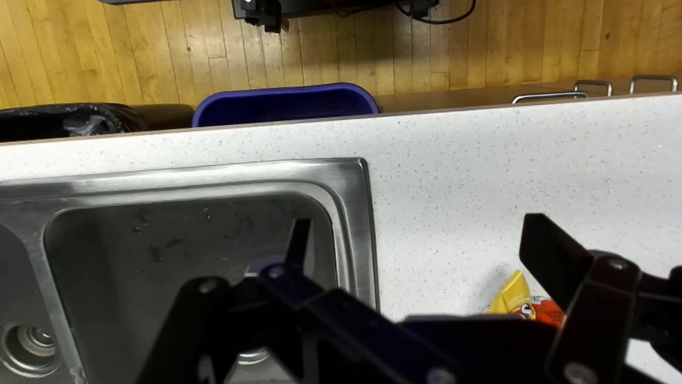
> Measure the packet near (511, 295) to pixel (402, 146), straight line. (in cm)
~23.0 centimetres
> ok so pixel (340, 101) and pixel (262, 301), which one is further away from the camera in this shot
pixel (340, 101)
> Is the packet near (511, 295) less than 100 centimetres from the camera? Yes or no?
yes
